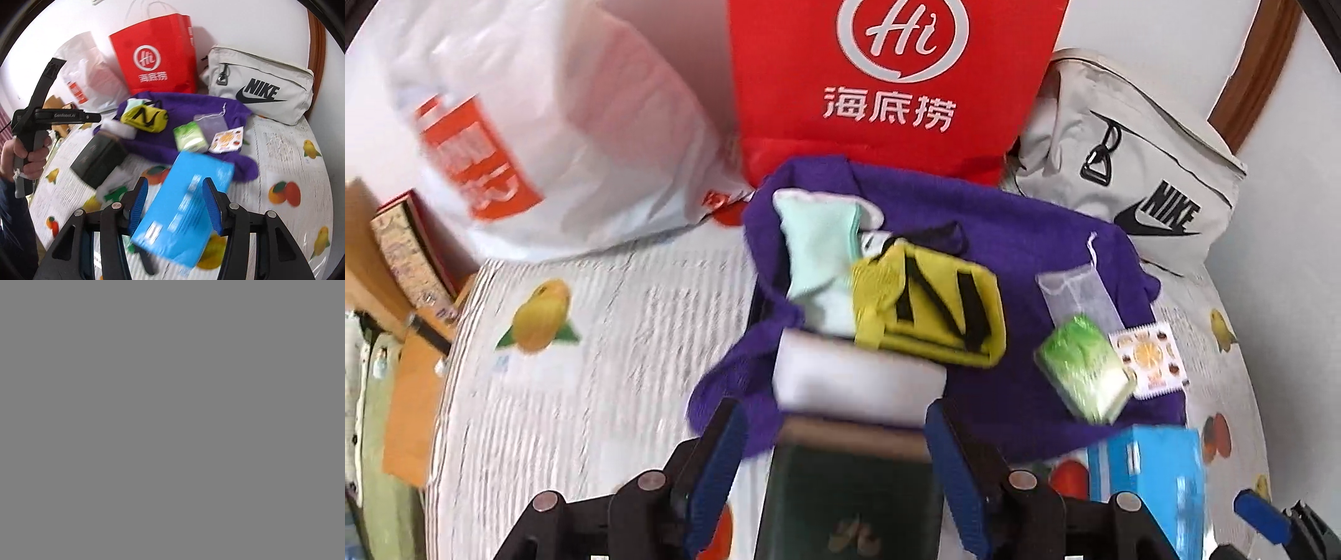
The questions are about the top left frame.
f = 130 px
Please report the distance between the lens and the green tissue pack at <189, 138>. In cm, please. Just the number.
25.1
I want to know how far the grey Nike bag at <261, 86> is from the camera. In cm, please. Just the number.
25.5
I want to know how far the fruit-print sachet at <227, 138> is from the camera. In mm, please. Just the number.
241
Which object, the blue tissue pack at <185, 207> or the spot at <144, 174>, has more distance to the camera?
spot at <144, 174>
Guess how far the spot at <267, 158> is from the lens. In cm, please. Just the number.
22.9
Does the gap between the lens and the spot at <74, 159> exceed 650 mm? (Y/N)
N
